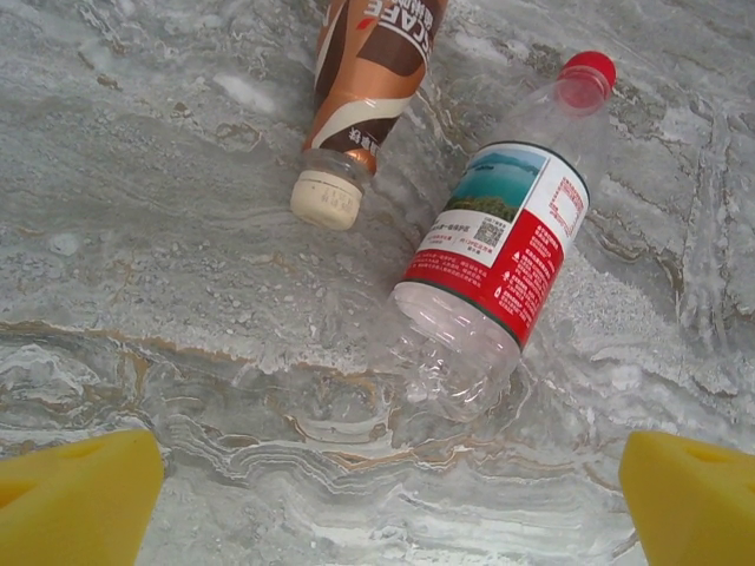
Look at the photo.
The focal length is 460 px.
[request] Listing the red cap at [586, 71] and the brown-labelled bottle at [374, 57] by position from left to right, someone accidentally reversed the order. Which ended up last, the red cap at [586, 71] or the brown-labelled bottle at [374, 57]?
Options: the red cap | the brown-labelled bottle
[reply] the brown-labelled bottle
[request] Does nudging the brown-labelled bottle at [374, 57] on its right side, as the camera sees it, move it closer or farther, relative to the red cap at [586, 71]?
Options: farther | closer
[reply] farther
